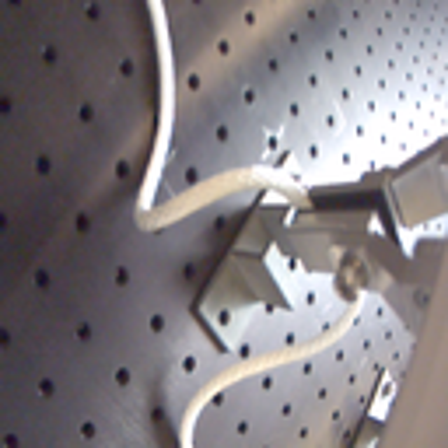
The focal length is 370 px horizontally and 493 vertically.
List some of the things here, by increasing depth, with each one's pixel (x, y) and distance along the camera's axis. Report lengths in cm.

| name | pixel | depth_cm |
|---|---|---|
| white cable | [257, 176] | 13.3 |
| white cable | [166, 68] | 15.8 |
| metal bracket | [253, 271] | 17.9 |
| metal bracket | [372, 425] | 27.4 |

